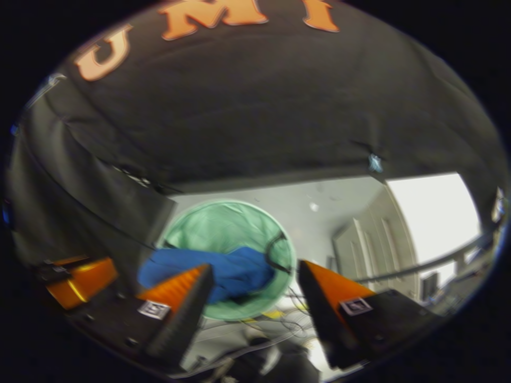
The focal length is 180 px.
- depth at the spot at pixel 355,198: 103.2 cm
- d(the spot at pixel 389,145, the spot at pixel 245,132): 94.7 cm
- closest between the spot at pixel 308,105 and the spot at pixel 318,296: the spot at pixel 318,296
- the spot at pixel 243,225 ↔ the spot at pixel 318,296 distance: 59.2 cm
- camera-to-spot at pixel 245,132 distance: 78.9 cm
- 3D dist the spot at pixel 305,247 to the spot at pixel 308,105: 83.5 cm
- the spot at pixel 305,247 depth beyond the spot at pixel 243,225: 21.8 cm
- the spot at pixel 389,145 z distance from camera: 85.3 cm
